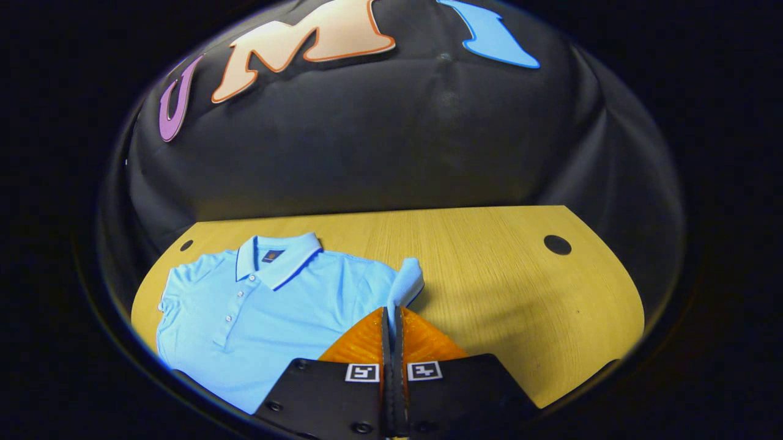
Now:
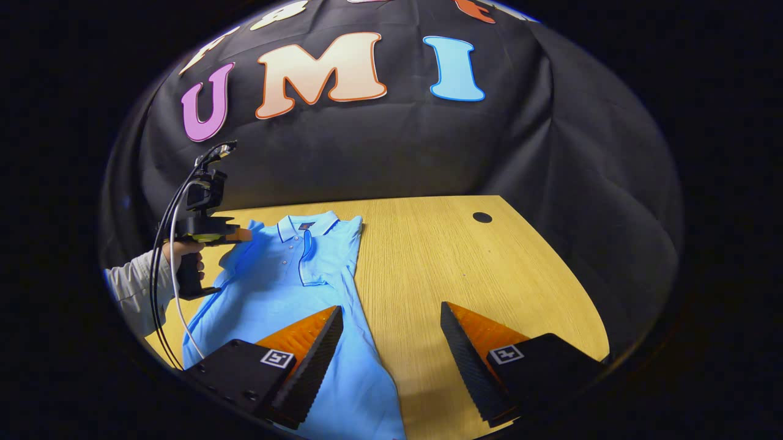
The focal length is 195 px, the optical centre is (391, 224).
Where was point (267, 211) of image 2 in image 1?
[240, 225]
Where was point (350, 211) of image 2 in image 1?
[344, 232]
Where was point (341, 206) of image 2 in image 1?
[333, 222]
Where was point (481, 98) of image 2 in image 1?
[534, 65]
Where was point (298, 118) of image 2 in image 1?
[263, 93]
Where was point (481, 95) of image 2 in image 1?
[533, 62]
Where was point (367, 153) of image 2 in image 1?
[368, 134]
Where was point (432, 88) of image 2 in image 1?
[465, 43]
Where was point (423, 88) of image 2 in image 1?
[451, 42]
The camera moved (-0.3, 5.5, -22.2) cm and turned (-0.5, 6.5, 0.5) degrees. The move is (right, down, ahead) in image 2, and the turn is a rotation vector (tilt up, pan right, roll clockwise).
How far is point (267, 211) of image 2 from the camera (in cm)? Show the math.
Same point in image 1: (240, 225)
Lens distortion: too large to triangulate
Estimated depth ≈ 56.0 cm
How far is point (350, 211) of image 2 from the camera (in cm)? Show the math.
Same point in image 1: (344, 232)
Lens distortion: small
With the camera's turn undone = (344, 232) rotated by (0.5, -6.5, -0.5) degrees = (320, 231)
Shift in x = 320 − 350 = -30 px
Pixels from centre = 320 − 391 = -71 px
Depth = (focal length × move right − pixels from centre × move ahead) ÷ shift = (195 × (-0.3) − (-71) × (-22.2)) ÷ (-30) = (-58.5 − 1576.2) ÷ (-30) = -1634.7 ÷ (-30) = 54.5 cm
